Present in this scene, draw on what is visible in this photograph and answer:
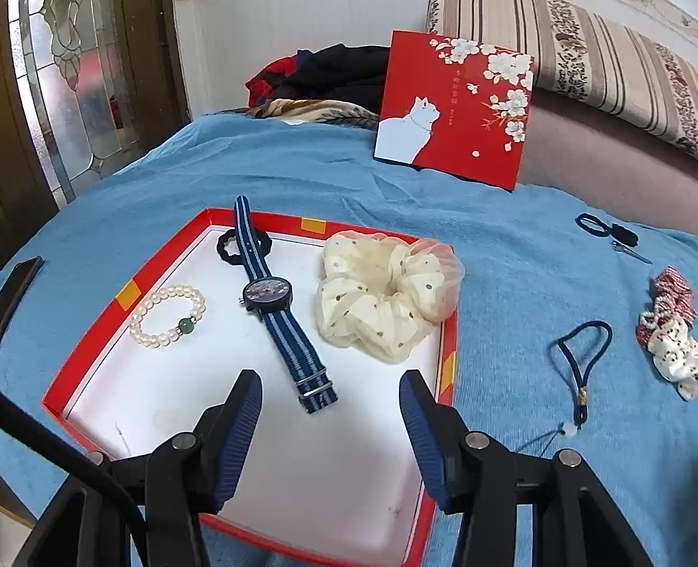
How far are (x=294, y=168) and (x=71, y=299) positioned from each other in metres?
0.361

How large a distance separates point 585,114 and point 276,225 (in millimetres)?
580

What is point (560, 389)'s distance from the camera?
8.09 inches

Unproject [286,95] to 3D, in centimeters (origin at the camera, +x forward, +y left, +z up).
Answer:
(68.9, 14.7, 45.8)

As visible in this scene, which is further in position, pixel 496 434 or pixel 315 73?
pixel 315 73

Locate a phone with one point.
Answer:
(8, 304)

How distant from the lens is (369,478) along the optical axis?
0.162 meters

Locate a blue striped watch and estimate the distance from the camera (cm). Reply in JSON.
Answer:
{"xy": [271, 299], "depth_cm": 23.3}

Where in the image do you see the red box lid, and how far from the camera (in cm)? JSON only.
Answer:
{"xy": [456, 108], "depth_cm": 43.8}

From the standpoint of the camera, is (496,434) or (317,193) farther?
(317,193)

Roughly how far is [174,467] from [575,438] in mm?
243

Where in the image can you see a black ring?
[228, 249]

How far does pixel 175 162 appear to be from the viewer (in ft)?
1.722

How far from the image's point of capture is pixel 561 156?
1.563ft

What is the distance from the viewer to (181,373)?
0.206m

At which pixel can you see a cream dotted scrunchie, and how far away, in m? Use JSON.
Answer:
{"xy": [385, 294], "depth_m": 0.240}

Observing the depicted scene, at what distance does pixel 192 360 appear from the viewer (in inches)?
8.44

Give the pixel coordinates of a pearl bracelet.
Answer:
(168, 316)

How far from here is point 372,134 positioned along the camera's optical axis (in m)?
0.567

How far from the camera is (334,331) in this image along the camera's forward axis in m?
0.225

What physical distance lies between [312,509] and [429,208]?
1.137 ft

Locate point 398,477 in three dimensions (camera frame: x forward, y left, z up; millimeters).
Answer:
(162, -30, -111)

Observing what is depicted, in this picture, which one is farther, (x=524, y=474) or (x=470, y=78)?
(x=470, y=78)
